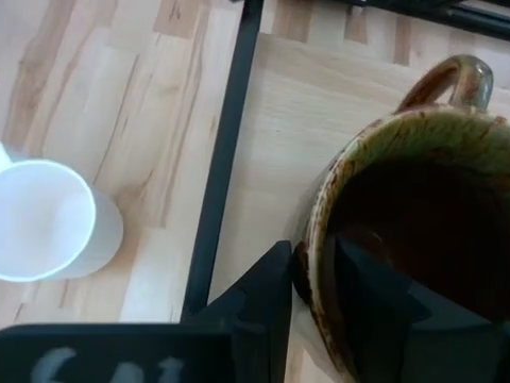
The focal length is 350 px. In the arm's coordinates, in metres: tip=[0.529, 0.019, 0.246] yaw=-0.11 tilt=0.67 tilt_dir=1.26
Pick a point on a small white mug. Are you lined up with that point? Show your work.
Small white mug: pixel (35, 222)
Spot straight below the gripper: (311, 254)
Gap right in the image ≈ -0.197 m
Gap up in the image ≈ 0.052 m
Image right, in the arm's axes = (cos(yaw), sin(yaw)) = (cos(-0.11), sin(-0.11)) = (0.994, -0.110)
Image up, in the arm's axes = (-sin(yaw), cos(yaw)) = (0.110, 0.994)
Move = gap right × image right + gap up × image up = -0.197 × (0.994, -0.110) + 0.052 × (0.110, 0.994) = (-0.190, 0.073) m
Goal = tip + move = (0.529, 0.019) + (-0.190, 0.073) = (0.339, 0.092) m
Length of the move = √((-0.190)² + 0.073²) = 0.204 m
Lined up (within 0.02 m)? 0.204 ≥ 0.02, so no
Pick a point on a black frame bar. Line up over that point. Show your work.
Black frame bar: pixel (221, 171)
Spot straight below the gripper: (311, 254)
Gap right in the image ≈ -0.032 m
Gap up in the image ≈ 0.053 m
Image right, in the arm's axes = (cos(yaw), sin(yaw)) = (cos(-0.11), sin(-0.11)) = (0.994, -0.110)
Image up, in the arm's axes = (-sin(yaw), cos(yaw)) = (0.110, 0.994)
Move = gap right × image right + gap up × image up = -0.032 × (0.994, -0.110) + 0.053 × (0.110, 0.994) = (-0.026, 0.056) m
Goal = tip + move = (0.529, 0.019) + (-0.026, 0.056) = (0.503, 0.075) m
Length of the move = √((-0.026)² + 0.056²) = 0.062 m
Lined up before the move (within 0.02 m)? 0.062 ≥ 0.02, so no
